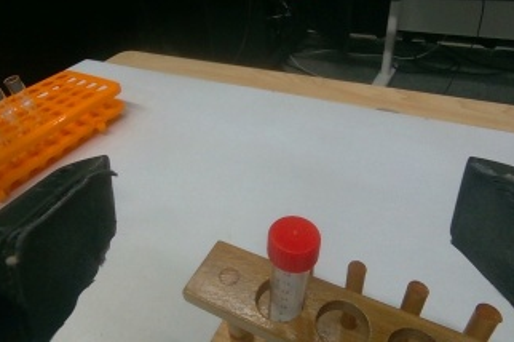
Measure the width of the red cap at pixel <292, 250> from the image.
My estimate is 1.9cm.

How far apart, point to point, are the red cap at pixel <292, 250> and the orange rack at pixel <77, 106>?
roughly 37.1cm

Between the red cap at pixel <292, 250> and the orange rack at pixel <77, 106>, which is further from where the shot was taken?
The orange rack.

